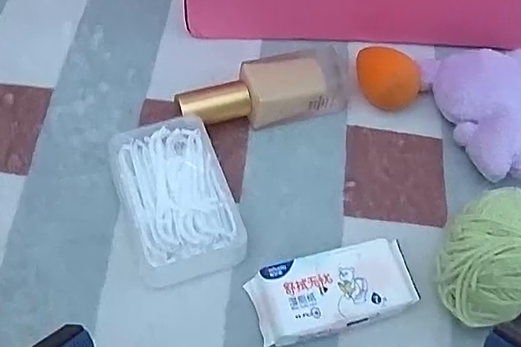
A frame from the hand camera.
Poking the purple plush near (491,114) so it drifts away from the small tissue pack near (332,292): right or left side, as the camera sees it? left
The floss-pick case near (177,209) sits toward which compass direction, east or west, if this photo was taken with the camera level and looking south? east
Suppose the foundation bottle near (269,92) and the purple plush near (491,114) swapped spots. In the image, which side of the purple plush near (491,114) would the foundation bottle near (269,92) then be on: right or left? right
